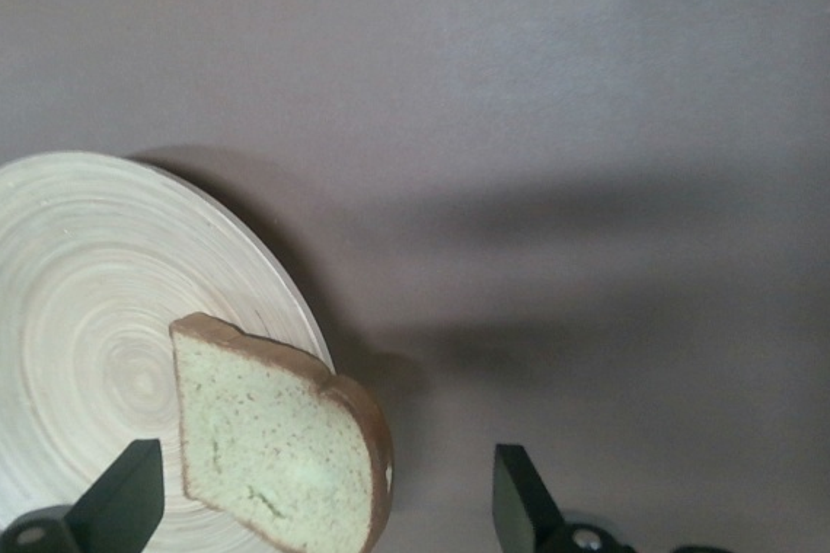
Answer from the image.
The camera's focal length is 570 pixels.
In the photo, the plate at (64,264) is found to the left of the gripper.
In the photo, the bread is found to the left of the gripper.
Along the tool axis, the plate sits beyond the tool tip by 198 millimeters.
